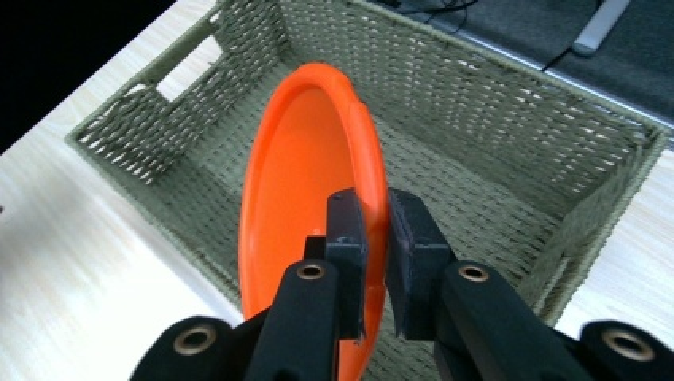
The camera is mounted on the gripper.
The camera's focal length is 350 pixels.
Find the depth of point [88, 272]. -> 15.0 inches
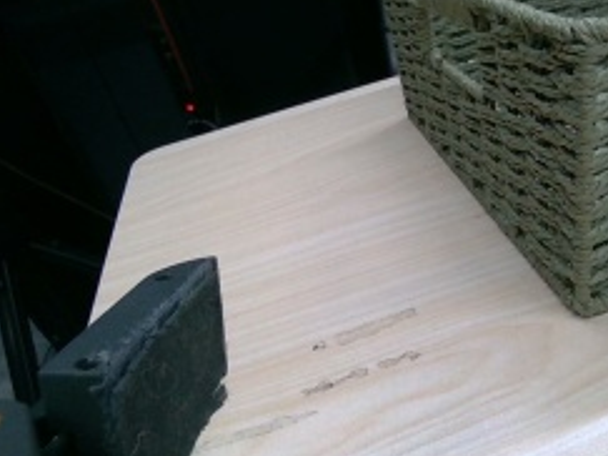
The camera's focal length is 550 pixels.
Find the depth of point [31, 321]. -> 51.7 inches
